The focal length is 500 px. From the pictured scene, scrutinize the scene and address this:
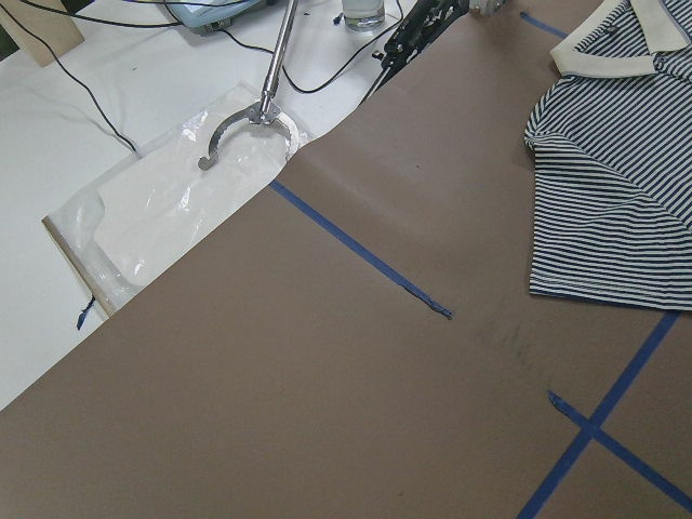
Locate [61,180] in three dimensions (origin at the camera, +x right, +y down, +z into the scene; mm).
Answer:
(-429, -124, 754)

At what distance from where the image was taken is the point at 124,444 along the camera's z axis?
0.447 m

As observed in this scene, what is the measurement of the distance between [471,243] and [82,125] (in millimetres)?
660

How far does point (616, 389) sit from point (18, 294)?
2.312 feet

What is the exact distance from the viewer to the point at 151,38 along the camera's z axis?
89.9cm

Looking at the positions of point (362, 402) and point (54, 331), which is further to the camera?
point (54, 331)

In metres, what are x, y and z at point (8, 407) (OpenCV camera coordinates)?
(-0.322, 0.138, 0.477)

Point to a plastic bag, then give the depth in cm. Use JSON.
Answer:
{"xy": [184, 207], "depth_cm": 69.9}

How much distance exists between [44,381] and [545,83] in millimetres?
635

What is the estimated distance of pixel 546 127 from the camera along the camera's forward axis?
22.28 inches

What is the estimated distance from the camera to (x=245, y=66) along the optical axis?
834 millimetres

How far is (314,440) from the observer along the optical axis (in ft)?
1.414

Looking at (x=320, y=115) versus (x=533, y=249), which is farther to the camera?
(x=320, y=115)

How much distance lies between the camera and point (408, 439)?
16.64 inches

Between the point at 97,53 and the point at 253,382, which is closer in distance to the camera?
the point at 253,382

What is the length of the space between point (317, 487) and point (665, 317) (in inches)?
13.35

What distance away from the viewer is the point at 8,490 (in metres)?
0.439

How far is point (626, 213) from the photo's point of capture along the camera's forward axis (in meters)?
0.500
